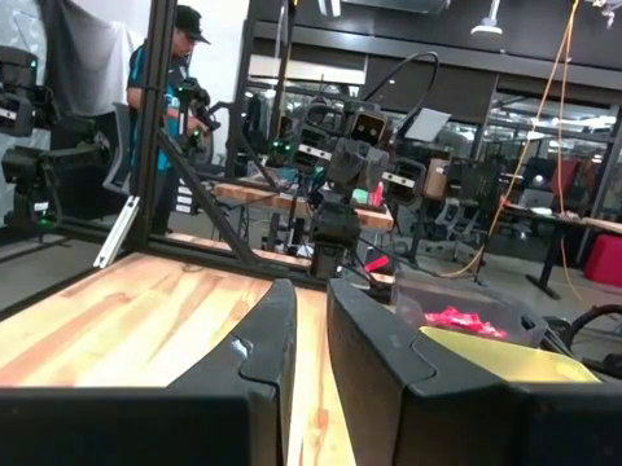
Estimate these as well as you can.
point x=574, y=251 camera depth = 4.50 meters
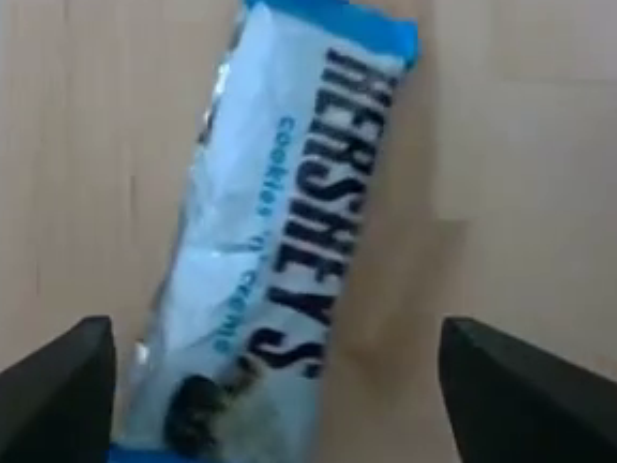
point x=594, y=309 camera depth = 0.14 meters
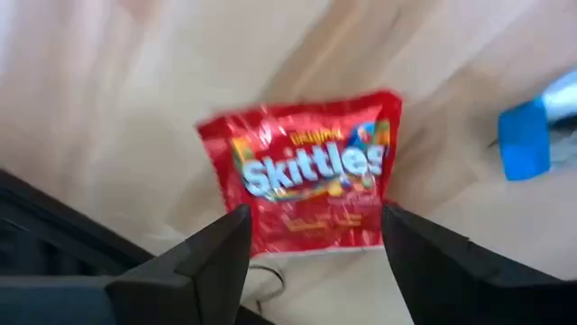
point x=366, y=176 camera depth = 0.11 meters
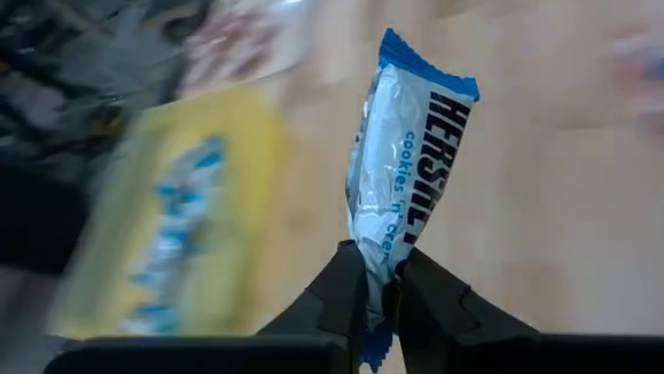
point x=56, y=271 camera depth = 2.21 meters
